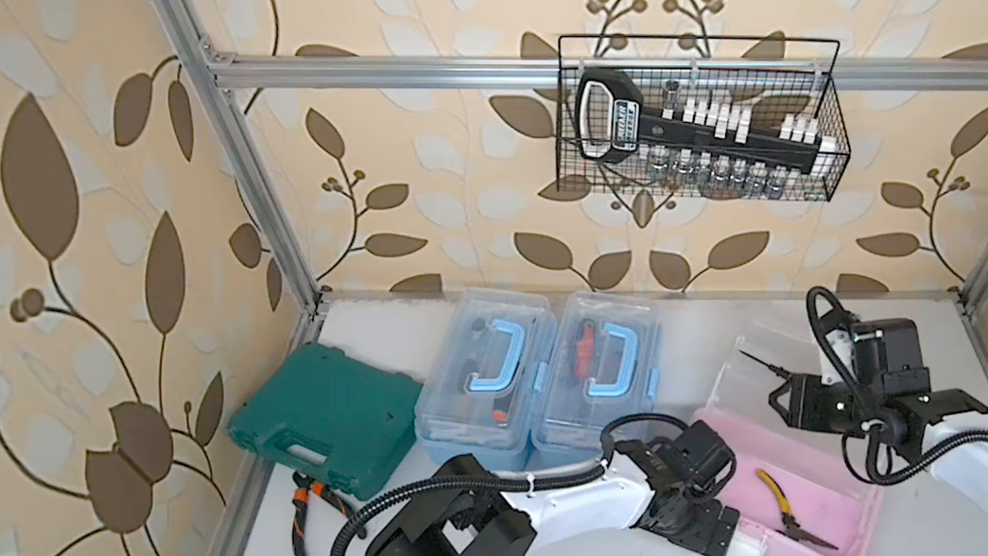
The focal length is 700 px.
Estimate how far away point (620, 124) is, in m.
0.876
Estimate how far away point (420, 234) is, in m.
1.160
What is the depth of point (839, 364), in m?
0.698
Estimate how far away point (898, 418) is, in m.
0.658
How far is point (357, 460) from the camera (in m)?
0.974
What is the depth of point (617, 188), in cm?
110.8
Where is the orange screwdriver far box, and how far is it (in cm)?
(583, 348), 105.8 cm
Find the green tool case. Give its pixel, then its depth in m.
(349, 421), 1.004 m
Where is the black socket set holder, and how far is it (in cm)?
(613, 126), 88.0 cm
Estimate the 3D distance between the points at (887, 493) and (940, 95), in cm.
55.3
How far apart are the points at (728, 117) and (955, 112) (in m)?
0.384
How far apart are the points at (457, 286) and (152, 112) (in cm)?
51.4
